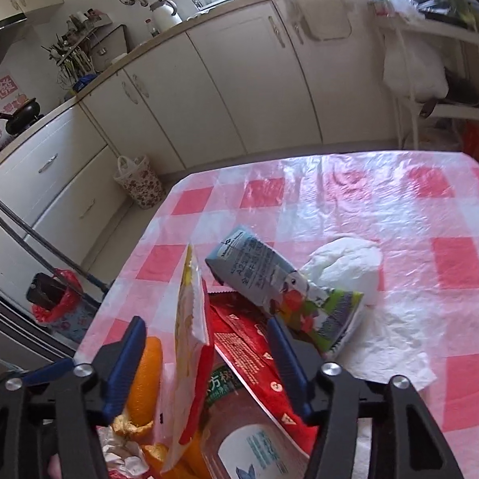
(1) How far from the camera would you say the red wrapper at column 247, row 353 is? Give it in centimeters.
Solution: 14.1 cm
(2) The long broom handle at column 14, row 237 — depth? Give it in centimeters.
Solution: 56.3 cm
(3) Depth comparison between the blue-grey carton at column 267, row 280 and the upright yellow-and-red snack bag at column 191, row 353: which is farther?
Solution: the blue-grey carton
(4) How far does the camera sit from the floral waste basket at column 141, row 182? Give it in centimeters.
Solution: 128.2 cm
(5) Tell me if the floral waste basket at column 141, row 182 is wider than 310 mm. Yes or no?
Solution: no
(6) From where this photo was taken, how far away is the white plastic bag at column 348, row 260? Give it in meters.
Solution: 0.167 m
